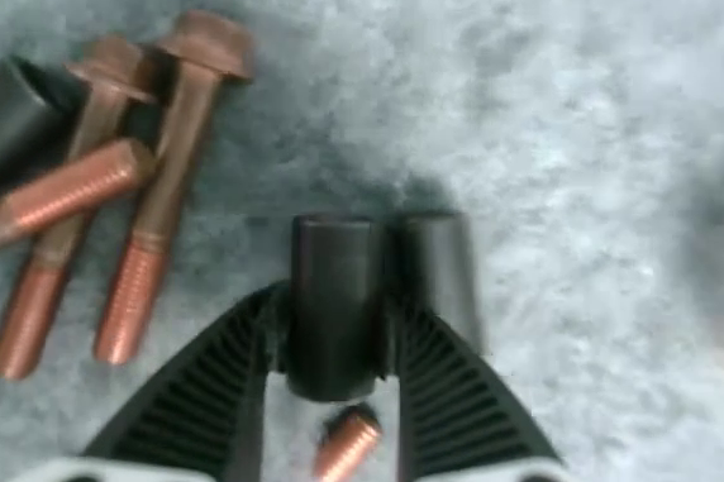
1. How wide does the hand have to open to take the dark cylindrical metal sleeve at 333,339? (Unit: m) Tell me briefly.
About 0.017 m, judging by the image.
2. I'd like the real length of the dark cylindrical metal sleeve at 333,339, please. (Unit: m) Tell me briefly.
0.035 m.
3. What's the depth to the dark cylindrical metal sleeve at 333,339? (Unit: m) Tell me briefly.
Looks like 0.108 m.
